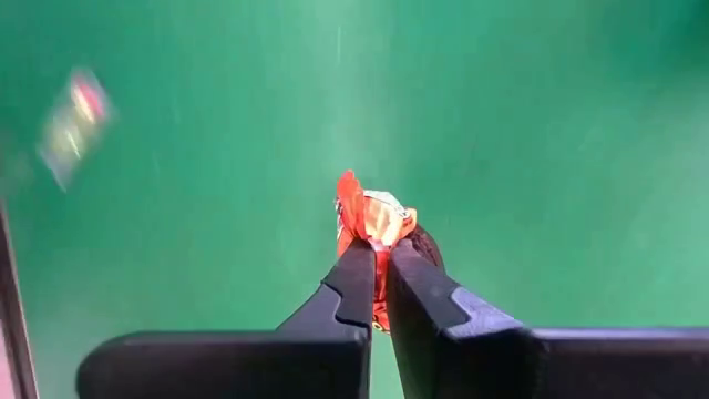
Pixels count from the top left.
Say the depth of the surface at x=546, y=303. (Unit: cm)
23.2cm
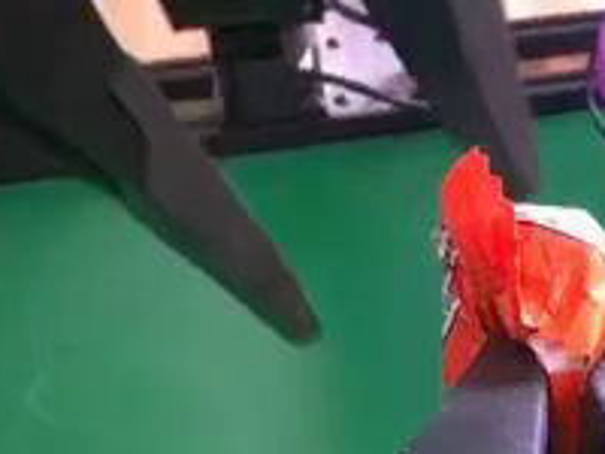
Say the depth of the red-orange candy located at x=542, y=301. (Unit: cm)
10.2cm
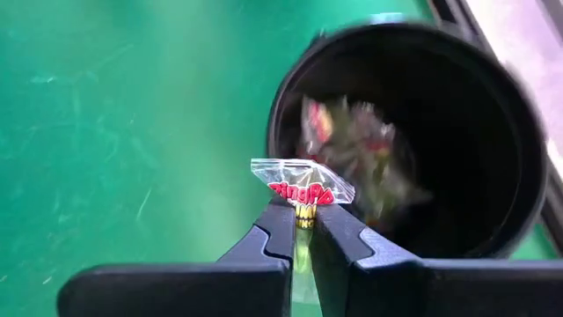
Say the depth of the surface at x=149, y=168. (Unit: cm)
26.9cm
